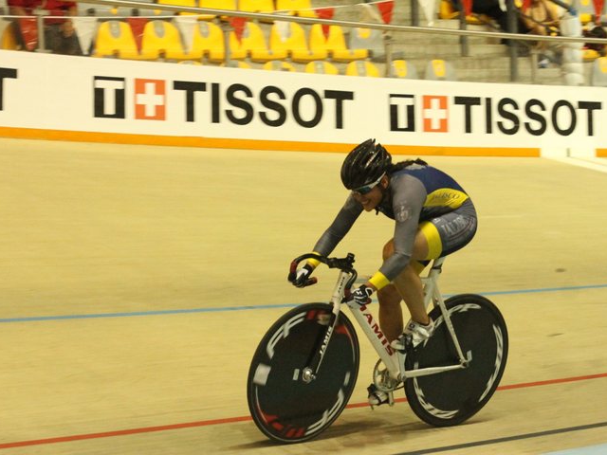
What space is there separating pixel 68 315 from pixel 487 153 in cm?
742

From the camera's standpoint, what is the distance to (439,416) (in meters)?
3.47

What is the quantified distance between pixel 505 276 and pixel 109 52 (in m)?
4.96

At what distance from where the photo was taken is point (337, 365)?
326cm

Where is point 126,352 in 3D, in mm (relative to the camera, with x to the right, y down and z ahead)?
(-924, 651, 4355)

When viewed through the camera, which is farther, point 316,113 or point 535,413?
point 316,113

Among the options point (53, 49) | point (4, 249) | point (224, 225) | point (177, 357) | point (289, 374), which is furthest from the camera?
point (53, 49)

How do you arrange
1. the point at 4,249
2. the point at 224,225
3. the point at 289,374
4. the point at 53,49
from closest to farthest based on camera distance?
1. the point at 289,374
2. the point at 4,249
3. the point at 224,225
4. the point at 53,49

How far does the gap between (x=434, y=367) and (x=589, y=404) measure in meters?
0.87

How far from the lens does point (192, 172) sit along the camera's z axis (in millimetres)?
8473

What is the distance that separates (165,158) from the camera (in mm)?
8818

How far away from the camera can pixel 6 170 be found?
7.69m

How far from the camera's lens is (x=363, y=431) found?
11.1ft

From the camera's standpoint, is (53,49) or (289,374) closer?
(289,374)

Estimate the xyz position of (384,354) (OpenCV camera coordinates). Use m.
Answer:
(0.32, 0.50, 3.28)

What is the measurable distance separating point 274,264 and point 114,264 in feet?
3.88

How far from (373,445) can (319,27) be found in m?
7.40

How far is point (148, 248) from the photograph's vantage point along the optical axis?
20.6ft

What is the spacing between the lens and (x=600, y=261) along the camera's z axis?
707 cm

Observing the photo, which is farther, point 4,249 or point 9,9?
point 9,9

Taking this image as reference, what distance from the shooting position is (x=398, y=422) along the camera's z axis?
11.6 ft

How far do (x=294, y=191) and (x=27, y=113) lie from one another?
2.93m

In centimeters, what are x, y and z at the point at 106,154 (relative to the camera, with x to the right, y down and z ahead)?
(-205, -77, 870)
